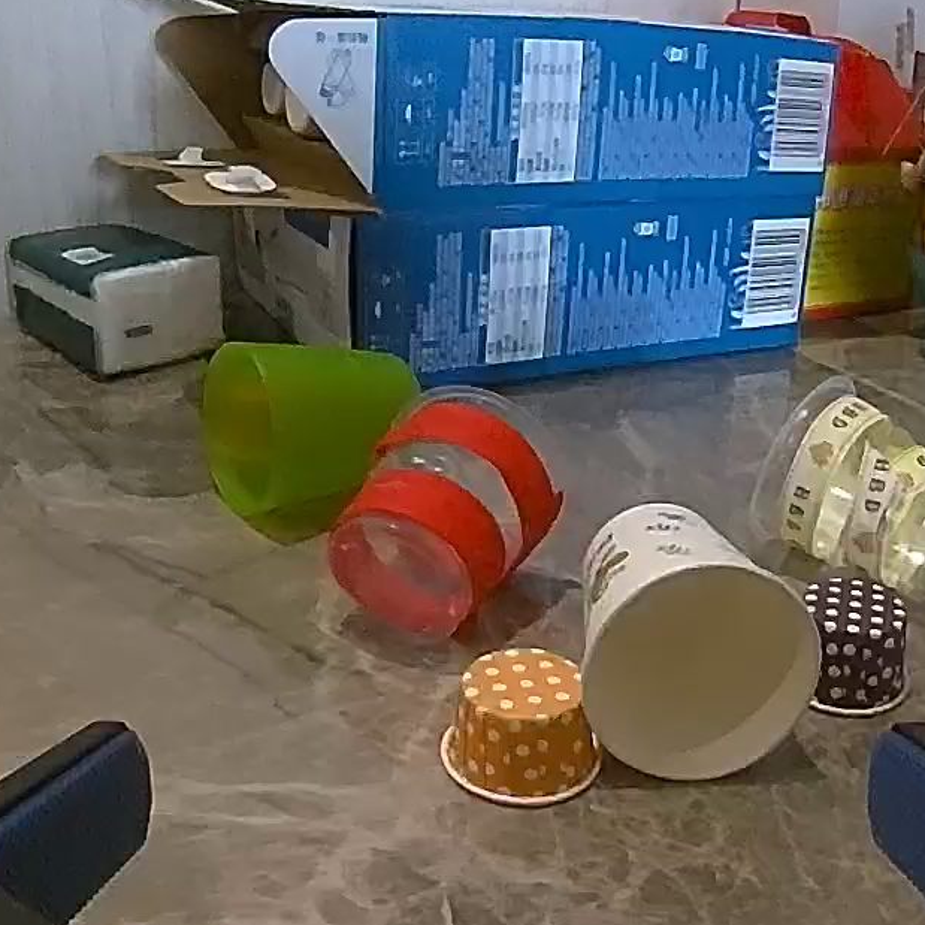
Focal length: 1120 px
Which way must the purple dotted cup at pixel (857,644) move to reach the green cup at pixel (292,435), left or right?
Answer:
Left
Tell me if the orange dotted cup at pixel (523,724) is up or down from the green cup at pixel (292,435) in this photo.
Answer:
Down
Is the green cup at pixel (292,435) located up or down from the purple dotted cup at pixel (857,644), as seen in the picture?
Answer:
Up
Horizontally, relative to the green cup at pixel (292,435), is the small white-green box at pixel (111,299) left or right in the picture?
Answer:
Left
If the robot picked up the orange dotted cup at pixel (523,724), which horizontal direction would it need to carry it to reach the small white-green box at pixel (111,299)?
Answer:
Left
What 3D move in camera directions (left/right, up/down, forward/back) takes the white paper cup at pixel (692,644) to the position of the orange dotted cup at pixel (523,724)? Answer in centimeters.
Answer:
4.8 centimetres to the left; 2.2 centimetres down; 0.3 centimetres back
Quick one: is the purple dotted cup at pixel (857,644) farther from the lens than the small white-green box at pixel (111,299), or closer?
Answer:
Closer
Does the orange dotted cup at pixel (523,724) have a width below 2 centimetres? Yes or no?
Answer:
No
